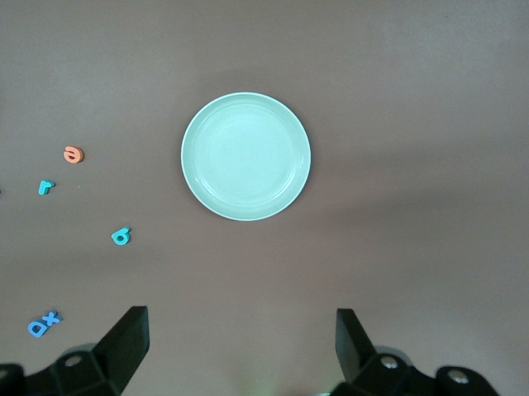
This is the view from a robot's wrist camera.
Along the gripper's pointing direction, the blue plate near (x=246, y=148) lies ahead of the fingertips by 14.0 in.
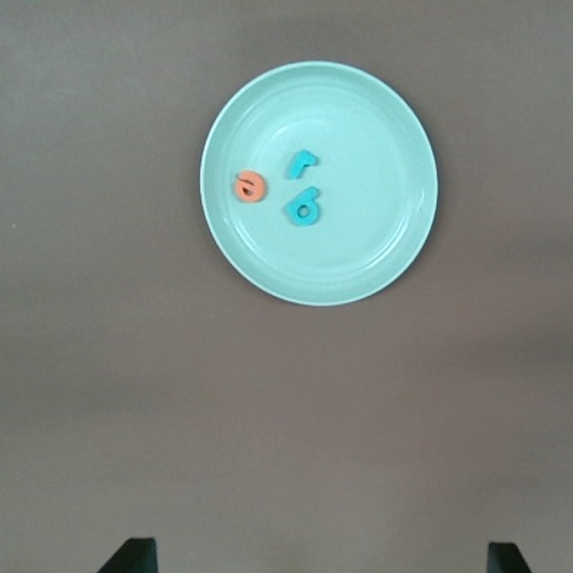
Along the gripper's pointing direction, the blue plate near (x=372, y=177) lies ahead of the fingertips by 13.5 in.
